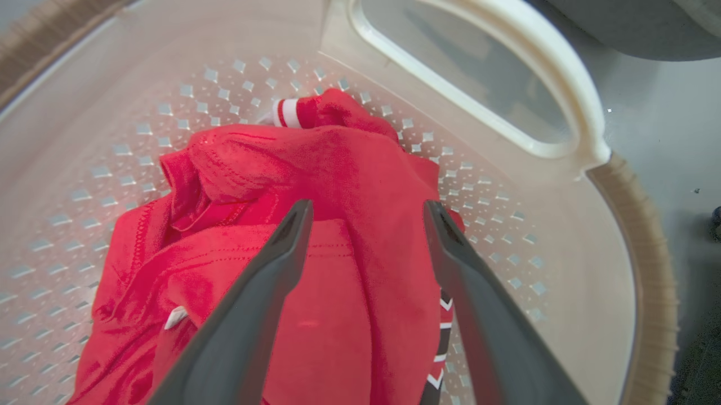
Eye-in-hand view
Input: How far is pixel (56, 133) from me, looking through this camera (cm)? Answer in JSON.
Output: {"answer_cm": 9.2}
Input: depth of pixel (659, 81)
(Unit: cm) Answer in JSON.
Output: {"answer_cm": 27.1}
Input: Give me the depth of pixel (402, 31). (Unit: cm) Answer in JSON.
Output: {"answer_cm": 25.9}
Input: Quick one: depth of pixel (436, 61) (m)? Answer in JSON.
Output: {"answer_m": 0.255}
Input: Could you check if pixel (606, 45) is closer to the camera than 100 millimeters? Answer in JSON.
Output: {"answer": false}
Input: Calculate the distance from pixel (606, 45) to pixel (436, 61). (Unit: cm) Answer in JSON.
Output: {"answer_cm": 15.4}
